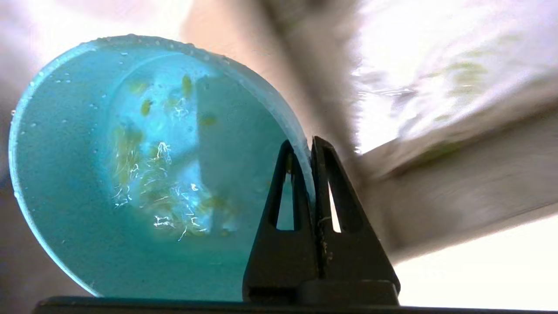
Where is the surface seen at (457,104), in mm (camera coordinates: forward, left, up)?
(418, -263, 78)

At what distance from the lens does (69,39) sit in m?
0.27

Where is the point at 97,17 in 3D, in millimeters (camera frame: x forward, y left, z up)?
(267, 177, 134)

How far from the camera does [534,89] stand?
406mm

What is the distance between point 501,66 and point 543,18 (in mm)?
75

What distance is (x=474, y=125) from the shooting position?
423 mm

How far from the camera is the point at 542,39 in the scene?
0.39m

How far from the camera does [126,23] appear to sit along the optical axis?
10.50 inches

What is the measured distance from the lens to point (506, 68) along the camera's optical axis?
40.1 cm

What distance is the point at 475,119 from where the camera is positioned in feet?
1.38

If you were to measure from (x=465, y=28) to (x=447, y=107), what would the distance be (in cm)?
10.9

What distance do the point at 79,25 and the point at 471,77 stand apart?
49.2cm

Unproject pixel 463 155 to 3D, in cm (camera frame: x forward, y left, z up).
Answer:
(43.2, -28.2, 0.3)

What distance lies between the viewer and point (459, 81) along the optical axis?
0.41 m

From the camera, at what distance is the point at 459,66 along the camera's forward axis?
0.40 m
